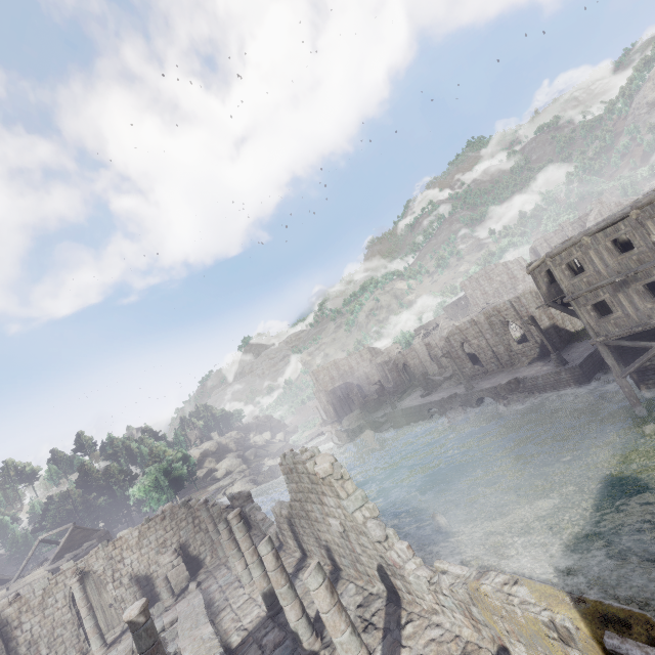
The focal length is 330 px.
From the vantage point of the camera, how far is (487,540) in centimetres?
1537

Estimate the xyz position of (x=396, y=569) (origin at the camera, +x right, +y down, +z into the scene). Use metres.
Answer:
(2.01, 7.03, 9.52)

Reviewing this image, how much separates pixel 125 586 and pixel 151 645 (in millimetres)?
16559

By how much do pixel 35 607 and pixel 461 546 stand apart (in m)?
23.5

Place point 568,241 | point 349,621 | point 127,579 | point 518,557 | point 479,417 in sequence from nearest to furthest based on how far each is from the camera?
point 349,621, point 518,557, point 568,241, point 127,579, point 479,417

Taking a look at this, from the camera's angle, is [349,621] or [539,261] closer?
[349,621]

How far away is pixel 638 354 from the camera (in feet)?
64.2

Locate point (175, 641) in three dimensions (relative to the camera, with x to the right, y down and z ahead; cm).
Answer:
(-702, 1449, 1513)

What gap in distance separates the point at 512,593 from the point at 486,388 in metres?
28.9

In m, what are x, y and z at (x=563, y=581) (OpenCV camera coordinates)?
(8.03, 8.66, 11.15)

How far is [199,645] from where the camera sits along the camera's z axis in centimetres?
1273

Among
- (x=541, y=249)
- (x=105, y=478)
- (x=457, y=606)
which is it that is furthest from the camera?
(x=105, y=478)

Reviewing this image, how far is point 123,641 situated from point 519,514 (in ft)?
70.5

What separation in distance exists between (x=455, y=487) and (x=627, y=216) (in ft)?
60.7

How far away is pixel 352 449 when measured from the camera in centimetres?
4525

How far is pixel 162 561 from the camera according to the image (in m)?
21.2

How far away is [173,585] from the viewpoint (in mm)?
20578

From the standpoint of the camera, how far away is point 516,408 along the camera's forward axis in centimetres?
2855

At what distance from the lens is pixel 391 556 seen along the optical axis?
970 centimetres

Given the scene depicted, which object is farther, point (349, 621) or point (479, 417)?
point (479, 417)

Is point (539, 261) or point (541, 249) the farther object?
point (541, 249)

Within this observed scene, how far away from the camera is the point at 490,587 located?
6934 mm

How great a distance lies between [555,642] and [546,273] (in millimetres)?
21872
